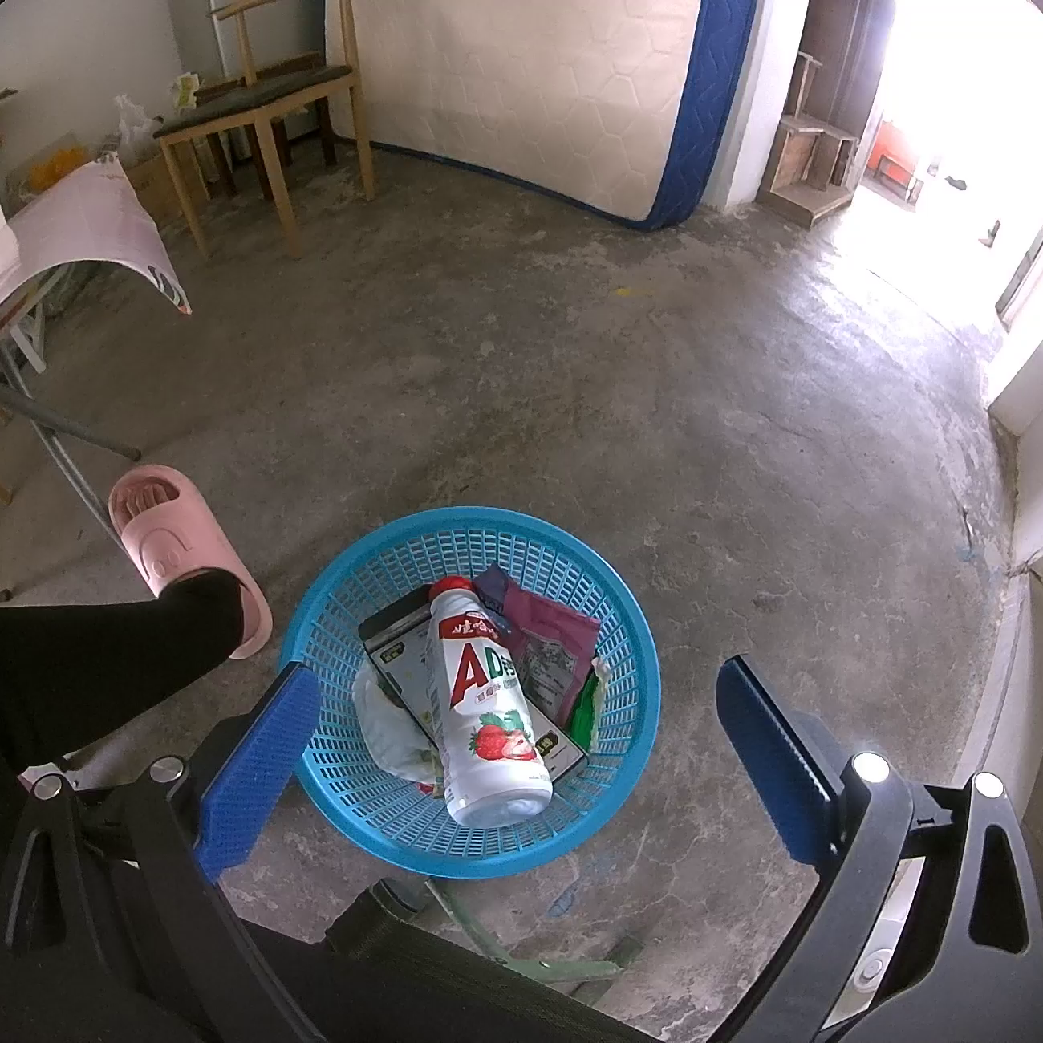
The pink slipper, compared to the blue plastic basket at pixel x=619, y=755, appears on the left side in the image.
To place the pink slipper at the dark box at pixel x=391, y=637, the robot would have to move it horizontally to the right in the image.
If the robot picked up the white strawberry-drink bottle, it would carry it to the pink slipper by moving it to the left in the frame.
